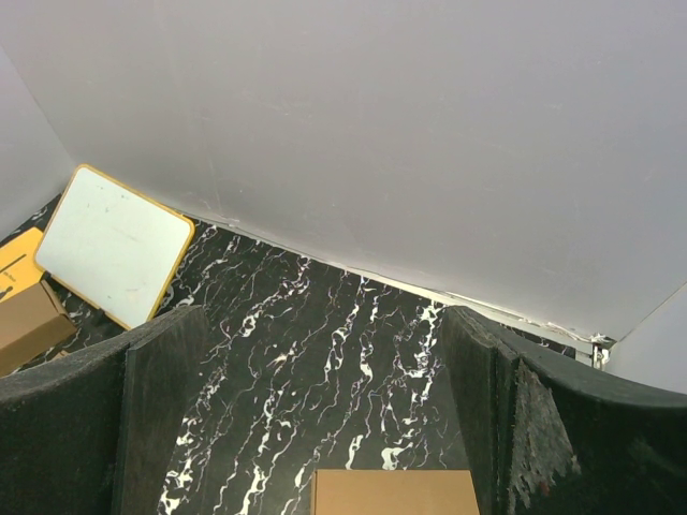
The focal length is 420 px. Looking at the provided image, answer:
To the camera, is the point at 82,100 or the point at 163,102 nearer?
the point at 163,102

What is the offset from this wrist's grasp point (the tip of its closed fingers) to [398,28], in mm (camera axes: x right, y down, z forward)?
(73, -294, 350)

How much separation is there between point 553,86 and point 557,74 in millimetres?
14

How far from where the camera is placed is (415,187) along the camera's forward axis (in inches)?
25.93

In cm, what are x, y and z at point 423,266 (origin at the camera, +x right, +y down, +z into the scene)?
(14.7, 1.0, 78.4)

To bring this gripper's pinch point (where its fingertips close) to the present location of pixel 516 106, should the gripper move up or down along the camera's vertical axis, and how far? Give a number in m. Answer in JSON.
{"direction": "up", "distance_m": 0.205}

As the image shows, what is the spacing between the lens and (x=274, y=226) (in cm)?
86.6

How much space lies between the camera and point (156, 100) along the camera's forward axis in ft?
2.412

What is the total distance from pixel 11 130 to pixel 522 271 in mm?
1010

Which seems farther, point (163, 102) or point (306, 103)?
point (163, 102)

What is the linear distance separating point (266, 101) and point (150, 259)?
0.324 m

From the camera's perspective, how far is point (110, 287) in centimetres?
72.4

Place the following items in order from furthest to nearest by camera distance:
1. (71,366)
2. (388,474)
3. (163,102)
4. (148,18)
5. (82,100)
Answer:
(82,100) > (163,102) > (148,18) > (388,474) > (71,366)

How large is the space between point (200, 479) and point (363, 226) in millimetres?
472

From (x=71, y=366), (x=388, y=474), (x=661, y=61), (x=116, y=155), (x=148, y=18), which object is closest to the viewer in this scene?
(x=71, y=366)

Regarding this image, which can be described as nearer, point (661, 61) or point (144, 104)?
point (661, 61)

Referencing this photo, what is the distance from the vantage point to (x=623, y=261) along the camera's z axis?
1.999 ft

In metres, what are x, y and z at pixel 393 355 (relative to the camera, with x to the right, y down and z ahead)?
(0.082, 0.158, 0.707)

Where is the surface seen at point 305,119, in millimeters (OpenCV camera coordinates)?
(-60, -217, 645)

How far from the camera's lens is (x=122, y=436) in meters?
0.090

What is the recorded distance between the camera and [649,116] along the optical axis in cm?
46.1

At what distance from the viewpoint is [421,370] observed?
691mm

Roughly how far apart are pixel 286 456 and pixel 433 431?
220mm

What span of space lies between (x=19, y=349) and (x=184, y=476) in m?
0.346

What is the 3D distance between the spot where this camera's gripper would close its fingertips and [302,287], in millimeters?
646

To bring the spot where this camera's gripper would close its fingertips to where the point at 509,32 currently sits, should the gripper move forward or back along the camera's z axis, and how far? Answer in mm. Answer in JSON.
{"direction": "forward", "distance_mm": 308}

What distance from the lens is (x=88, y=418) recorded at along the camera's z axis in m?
0.078
